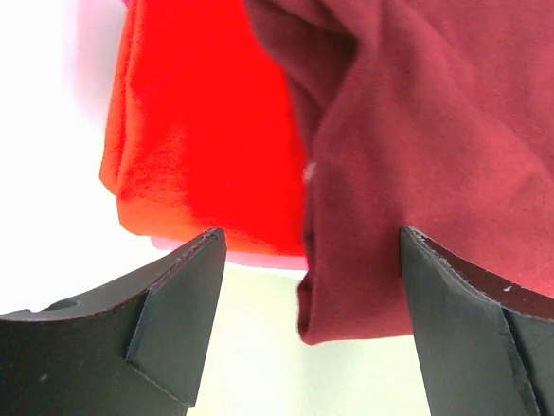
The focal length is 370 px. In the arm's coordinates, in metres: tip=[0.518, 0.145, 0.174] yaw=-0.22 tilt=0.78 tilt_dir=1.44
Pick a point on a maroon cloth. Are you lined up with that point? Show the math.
Maroon cloth: at (447, 80)
Where the gripper would land, going straight down: (310, 236)
Offset right in the picture ≈ 0.056 m
Offset up in the picture ≈ 0.063 m
Picture right, in the arm's axes = (cos(yaw), sin(yaw)) = (cos(-0.22), sin(-0.22)) = (0.976, -0.218)
Picture up, in the arm's axes = (-sin(yaw), cos(yaw)) = (0.218, 0.976)
Move = offset right * picture right + offset up * picture up = 0.056 * (0.976, -0.218) + 0.063 * (0.218, 0.976) = (0.068, 0.049) m
Goal = tip + move = (0.518, 0.145) + (0.068, 0.049) = (0.586, 0.194) m
Length of the move = sqrt(0.068^2 + 0.049^2) = 0.084 m
Lined up (within 0.02 m)? 0.084 >= 0.02, so no
